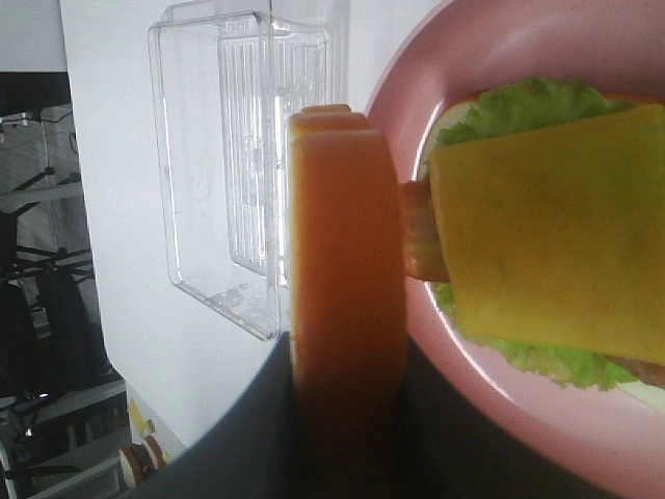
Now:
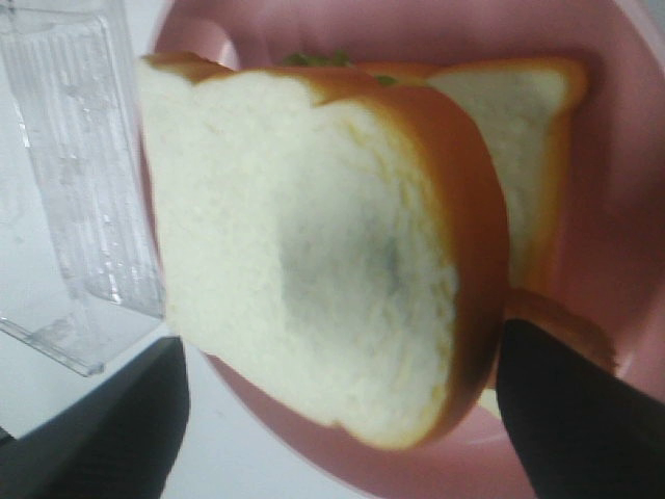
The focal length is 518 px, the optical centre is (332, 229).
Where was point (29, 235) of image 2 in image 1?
[211, 213]
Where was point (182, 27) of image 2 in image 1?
[424, 45]
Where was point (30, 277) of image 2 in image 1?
[206, 249]
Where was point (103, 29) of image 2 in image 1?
[325, 41]
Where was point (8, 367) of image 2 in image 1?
[156, 328]
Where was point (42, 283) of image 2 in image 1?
[213, 256]
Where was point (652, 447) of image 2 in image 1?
on the gripper
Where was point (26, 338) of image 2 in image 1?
[205, 300]
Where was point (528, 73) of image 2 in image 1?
out of view
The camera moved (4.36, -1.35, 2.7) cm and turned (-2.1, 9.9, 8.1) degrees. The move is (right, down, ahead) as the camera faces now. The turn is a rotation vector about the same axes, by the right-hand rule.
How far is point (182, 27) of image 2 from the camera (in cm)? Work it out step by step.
In image 1: (424, 45)
Lens distortion: small
With the camera's turn undone = (424, 45) rotated by (2.1, -9.9, -8.1) degrees = (306, 21)
Shift in x = 306 - 182 = 124 px
Pixels from centre = 306 - 332 = -26 px
Depth = (focal length * move right - pixels from centre * move ahead) / shift = (518 * 4.36 - (-26) * 2.7) / 124 = (2258.48 - (-70.2)) / 124 = 2328.68 / 124 = 18.8 cm
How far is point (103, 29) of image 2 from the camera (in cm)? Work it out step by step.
In image 1: (325, 41)
Lens distortion: small
With the camera's turn undone = (325, 41) rotated by (2.1, -9.9, -8.1) degrees = (205, 24)
Shift in x = 205 - 103 = 102 px
Pixels from centre = 205 - 332 = -127 px
Depth = (focal length * move right - pixels from centre * move ahead) / shift = (518 * 4.36 - (-127) * 2.7) / 102 = (2258.48 - (-342.9)) / 102 = 2601.38 / 102 = 25.5 cm
